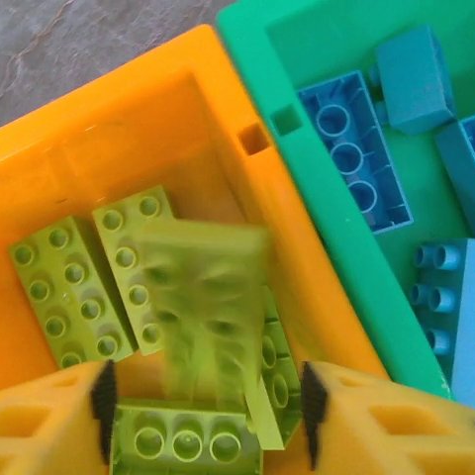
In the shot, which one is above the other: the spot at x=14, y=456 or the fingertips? The fingertips appear above the spot at x=14, y=456 in the shot.
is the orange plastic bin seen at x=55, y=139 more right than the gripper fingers No.
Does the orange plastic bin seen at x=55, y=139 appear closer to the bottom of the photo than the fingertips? No.
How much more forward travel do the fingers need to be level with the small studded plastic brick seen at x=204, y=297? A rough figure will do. Still 3 cm.
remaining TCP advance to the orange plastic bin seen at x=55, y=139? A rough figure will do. 4 cm or so.
